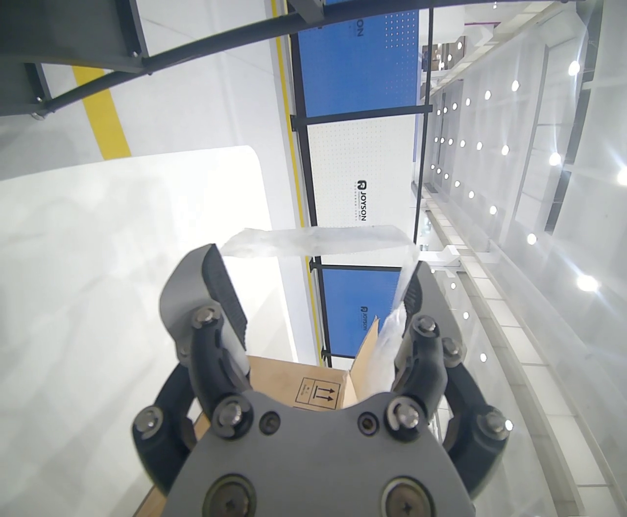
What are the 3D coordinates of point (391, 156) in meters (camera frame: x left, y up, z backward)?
(-0.631, 0.897, -2.031)

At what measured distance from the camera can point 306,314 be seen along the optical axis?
2664 mm

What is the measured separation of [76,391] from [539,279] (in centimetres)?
577.3

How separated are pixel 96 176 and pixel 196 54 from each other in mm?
360

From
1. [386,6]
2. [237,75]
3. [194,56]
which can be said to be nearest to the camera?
[386,6]

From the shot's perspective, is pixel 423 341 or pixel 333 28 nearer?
pixel 423 341

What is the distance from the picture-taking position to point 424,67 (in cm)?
177.6

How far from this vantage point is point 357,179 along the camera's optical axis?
2192 millimetres

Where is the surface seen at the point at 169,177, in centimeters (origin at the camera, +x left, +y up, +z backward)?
(14.3, 7.7, -21.6)

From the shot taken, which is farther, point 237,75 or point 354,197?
point 354,197

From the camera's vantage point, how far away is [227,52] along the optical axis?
3.902ft

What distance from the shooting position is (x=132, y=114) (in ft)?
2.461

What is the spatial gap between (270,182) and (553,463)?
5889 mm

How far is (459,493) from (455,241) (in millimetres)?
6798

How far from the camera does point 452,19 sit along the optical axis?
120.96 inches

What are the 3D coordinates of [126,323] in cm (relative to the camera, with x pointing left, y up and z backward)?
(15.7, -5.3, -18.2)

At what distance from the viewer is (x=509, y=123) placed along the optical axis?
421.8 centimetres

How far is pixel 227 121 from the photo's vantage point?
1225mm

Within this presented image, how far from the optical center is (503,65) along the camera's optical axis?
13.286 ft

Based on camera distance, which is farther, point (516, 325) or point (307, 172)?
point (516, 325)

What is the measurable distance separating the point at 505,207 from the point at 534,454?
4.496 metres

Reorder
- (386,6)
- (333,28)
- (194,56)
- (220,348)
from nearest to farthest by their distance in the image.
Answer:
(220,348) → (386,6) → (194,56) → (333,28)

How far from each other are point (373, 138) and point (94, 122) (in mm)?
1874
